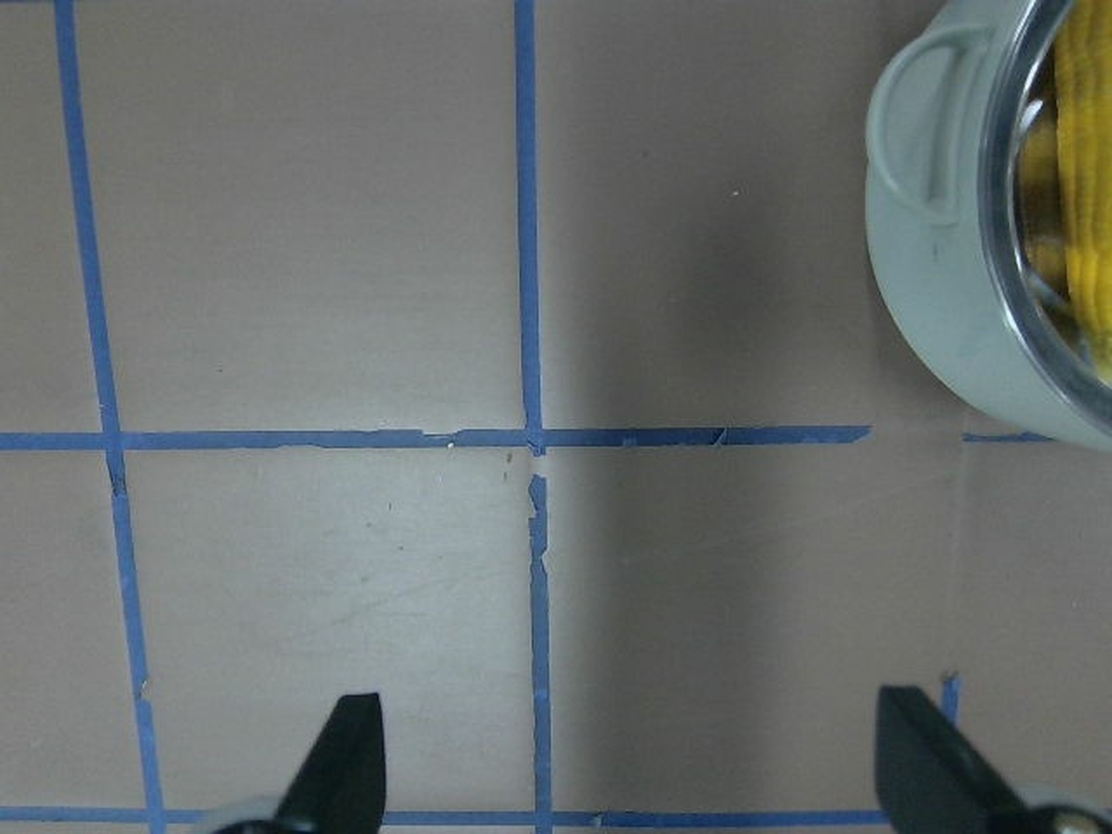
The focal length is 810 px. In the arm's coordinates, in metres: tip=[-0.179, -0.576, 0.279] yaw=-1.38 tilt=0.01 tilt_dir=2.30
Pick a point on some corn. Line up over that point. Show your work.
Corn: at (1083, 44)
Where the gripper would land: (593, 460)
Gap right in the picture ≈ 0.206 m
Gap up in the picture ≈ 0.189 m
Picture right, in the arm's axes = (cos(yaw), sin(yaw)) = (cos(-1.38), sin(-1.38)) = (0.190, -0.982)
Picture up, in the arm's axes = (-sin(yaw), cos(yaw)) = (0.982, 0.190)
Move = gap right × picture right + gap up × picture up = 0.206 × (0.190, -0.982) + 0.189 × (0.982, 0.190) = (0.225, -0.166) m
New position = tip + move = (-0.179, -0.576) + (0.225, -0.166) = (0.046, -0.742) m
Length of the move = √(0.225² + (-0.166)²) = 0.280 m
Lined up to begin with (within 0.02 m)? 0.280 ≥ 0.02, so no
